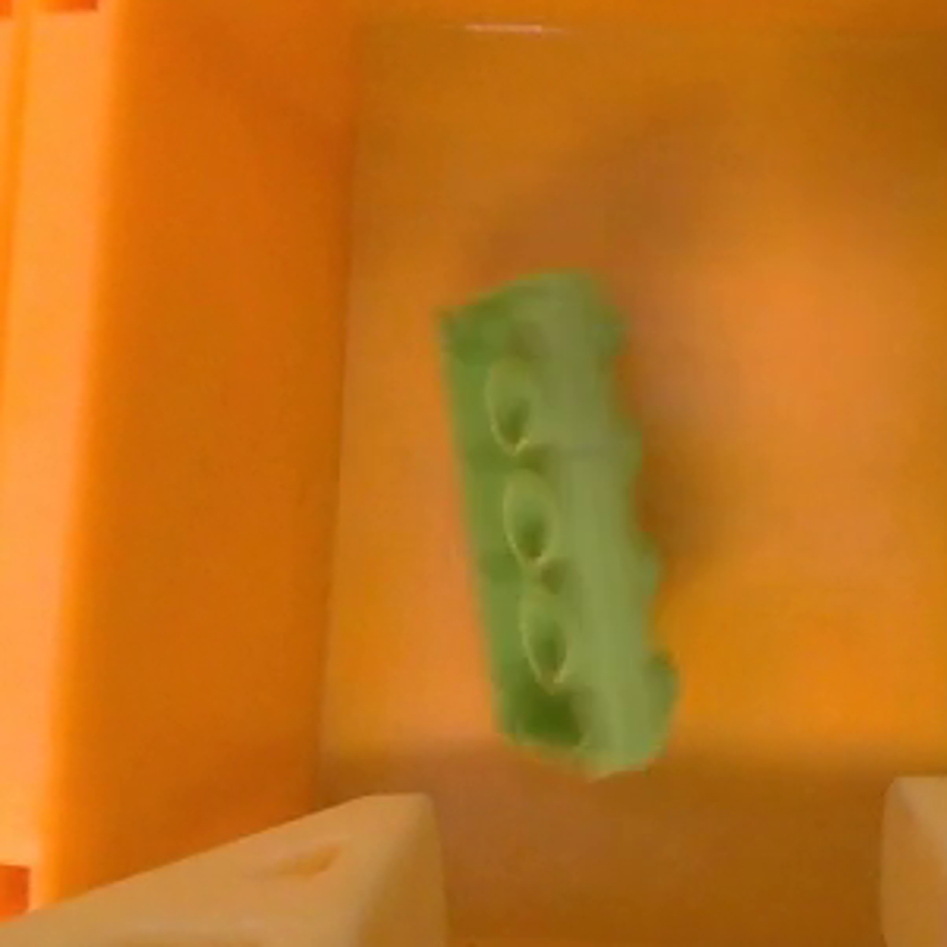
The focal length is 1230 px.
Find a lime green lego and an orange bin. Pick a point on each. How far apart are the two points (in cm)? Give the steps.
Lime green lego: at (567, 571), depth ~ 16.5 cm
Orange bin: at (806, 11), depth ~ 17.9 cm
Gap in the image plane ~ 8.6 cm
Depth gap = 17.9 - 16.5 = 1.4 cm
Distance = sqrt(gap in the image plane**2 + depth gap**2) = sqrt(8.6**2 + 1.4**2) = 8.7 cm
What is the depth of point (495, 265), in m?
0.192
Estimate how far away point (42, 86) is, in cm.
12.0
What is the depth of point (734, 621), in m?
0.188
